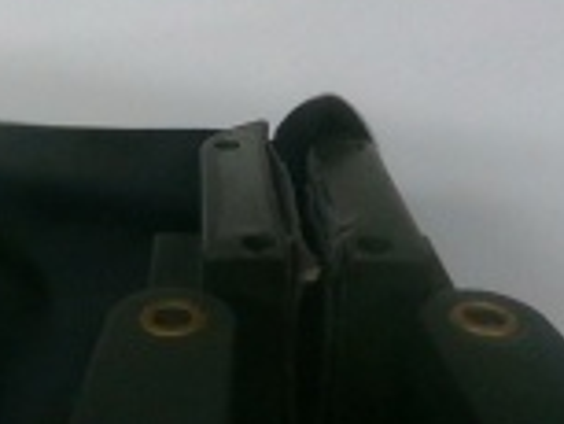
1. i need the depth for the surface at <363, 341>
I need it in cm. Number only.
8.3
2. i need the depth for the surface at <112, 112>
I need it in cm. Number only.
17.6
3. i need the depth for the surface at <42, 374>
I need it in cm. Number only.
15.5
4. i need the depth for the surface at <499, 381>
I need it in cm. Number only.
6.8
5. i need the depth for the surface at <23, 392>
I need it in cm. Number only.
15.2
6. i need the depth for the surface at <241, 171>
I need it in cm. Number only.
10.6
